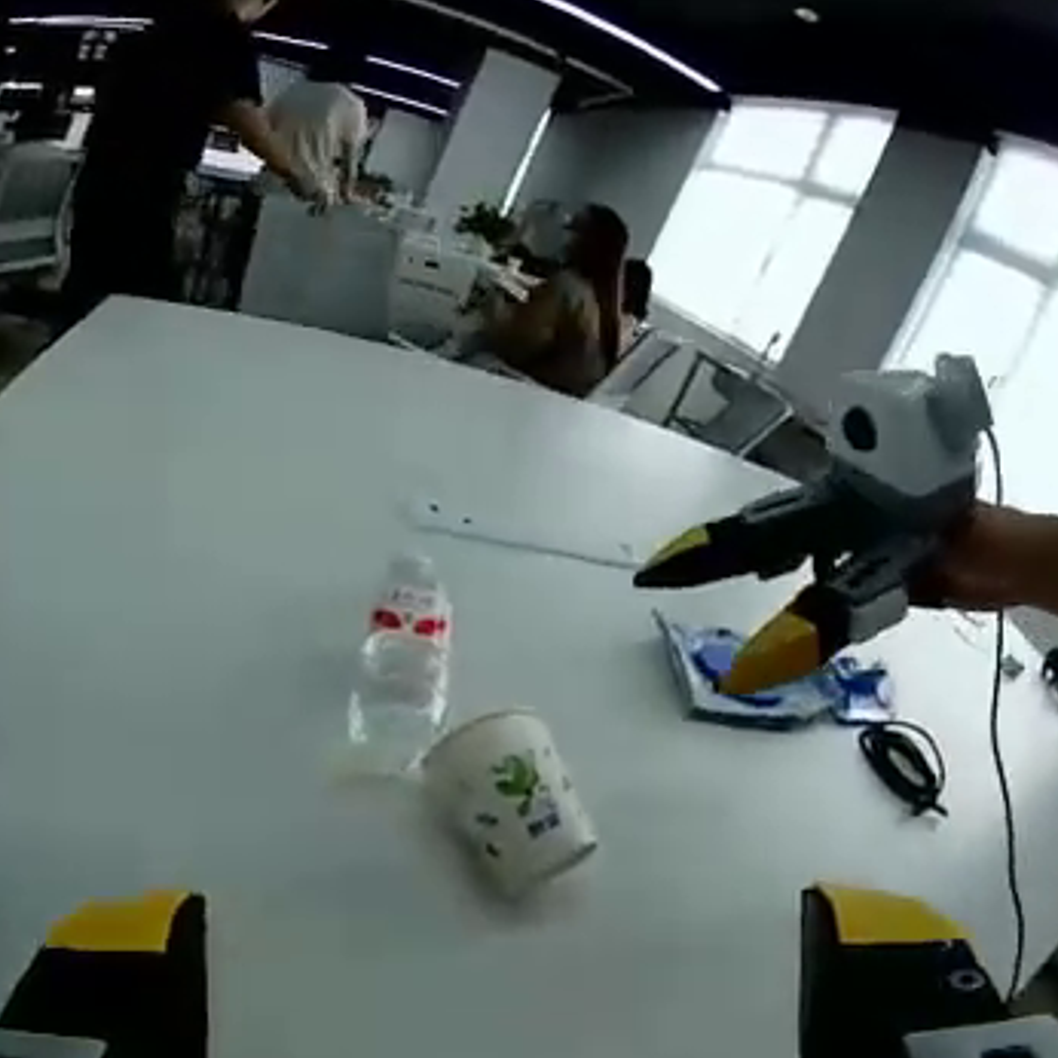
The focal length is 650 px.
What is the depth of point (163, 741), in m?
0.306
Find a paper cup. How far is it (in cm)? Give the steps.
Location: (503, 790)
Edges: (469, 723), (547, 879)
Apparent span = sqrt((547 - 469)^2 + (879 - 723)^2) = 174 px
Physical span ≈ 8.8 cm
Depth = focal length * physical span / apparent span = 650 * 8.8 / 174 = 32.9 cm
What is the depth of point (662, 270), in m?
4.176
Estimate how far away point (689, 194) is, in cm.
392.0
